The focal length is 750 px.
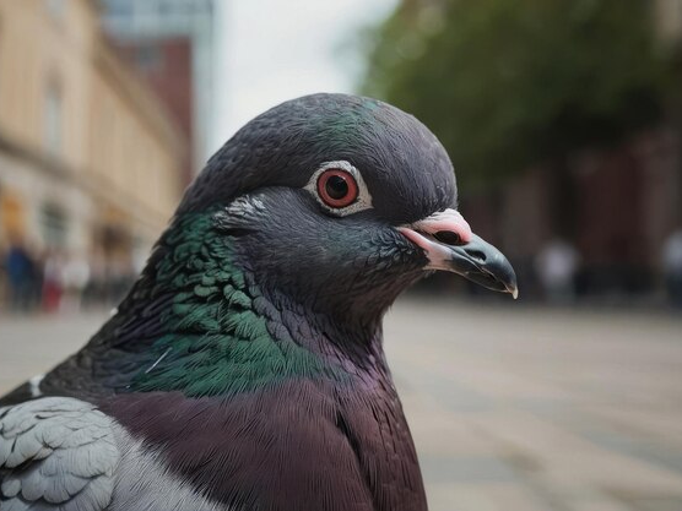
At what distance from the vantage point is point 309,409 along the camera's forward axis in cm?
117

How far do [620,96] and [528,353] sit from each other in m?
10.6

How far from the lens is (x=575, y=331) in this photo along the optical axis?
10812mm

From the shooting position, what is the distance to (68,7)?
22.2 metres

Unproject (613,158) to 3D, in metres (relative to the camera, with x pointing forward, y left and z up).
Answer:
(21.71, -7.83, 2.78)

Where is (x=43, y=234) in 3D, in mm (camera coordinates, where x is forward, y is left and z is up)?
(20326, 8102, 568)

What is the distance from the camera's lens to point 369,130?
4.19 feet

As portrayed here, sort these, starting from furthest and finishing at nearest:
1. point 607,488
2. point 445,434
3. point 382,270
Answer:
point 445,434, point 607,488, point 382,270

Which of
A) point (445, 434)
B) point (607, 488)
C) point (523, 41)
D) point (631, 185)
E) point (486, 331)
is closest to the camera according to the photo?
point (607, 488)

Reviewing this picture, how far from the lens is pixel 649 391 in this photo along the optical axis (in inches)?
201

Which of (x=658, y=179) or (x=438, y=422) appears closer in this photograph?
(x=438, y=422)

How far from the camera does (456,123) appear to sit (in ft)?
62.8

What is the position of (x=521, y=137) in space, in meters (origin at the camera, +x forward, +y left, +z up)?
(18.13, -4.34, 2.83)

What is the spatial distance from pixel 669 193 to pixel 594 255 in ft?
17.2

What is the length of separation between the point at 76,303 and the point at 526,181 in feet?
56.6

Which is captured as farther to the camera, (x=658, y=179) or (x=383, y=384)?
(x=658, y=179)

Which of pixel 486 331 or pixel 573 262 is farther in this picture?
pixel 573 262

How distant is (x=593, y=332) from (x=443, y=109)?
10628 millimetres

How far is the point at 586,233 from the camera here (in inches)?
934

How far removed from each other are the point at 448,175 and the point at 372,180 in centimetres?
15

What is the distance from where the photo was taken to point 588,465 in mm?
3122

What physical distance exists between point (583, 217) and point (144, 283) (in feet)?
78.4

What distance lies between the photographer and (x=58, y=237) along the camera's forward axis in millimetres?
21839
